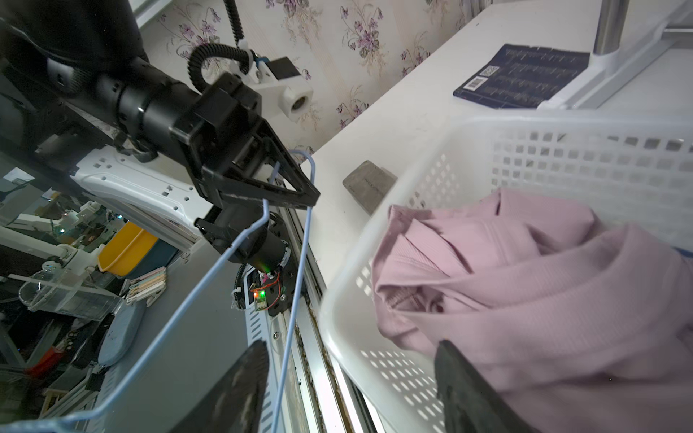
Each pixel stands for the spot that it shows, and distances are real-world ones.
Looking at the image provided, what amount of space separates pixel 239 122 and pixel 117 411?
1.904 feet

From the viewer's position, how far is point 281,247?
43.6 cm

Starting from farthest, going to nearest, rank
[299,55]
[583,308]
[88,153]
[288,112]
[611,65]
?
[299,55]
[88,153]
[611,65]
[288,112]
[583,308]

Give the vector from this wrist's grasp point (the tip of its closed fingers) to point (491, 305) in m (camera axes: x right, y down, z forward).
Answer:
(0.086, 0.001, 0.053)

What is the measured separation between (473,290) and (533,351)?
0.128 ft

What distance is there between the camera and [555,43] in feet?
1.424

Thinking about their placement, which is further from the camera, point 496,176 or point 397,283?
point 496,176

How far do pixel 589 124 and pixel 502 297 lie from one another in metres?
0.165

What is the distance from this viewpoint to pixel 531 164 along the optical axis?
0.242 metres

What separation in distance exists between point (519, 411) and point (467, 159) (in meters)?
0.230

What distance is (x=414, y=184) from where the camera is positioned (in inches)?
9.39

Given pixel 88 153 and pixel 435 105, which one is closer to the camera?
pixel 88 153

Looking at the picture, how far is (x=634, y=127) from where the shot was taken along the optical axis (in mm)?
180

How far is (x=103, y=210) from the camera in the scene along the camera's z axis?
0.880 m

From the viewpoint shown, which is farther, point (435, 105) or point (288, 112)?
point (435, 105)

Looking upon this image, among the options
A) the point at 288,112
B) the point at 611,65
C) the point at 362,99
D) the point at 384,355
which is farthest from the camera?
the point at 362,99

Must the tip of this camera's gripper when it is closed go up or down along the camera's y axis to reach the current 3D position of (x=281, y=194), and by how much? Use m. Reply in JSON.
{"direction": "up", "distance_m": 0.067}

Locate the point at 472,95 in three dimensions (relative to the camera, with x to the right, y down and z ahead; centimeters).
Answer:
(23.1, -20.8, 45.3)

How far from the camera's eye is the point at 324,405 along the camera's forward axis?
278mm

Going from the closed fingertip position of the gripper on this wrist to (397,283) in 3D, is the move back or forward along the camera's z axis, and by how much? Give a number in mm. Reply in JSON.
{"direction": "forward", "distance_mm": 79}

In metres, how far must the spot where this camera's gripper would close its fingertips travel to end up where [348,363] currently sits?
0.086

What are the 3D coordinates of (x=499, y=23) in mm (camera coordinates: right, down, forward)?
(349, -414, 563)

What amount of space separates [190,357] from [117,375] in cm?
22.6

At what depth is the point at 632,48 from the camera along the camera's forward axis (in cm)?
30.1

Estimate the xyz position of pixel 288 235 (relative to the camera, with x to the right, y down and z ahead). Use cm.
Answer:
(-12.1, 3.7, 48.9)

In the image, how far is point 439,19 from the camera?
683 mm

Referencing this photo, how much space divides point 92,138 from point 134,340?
0.440 metres
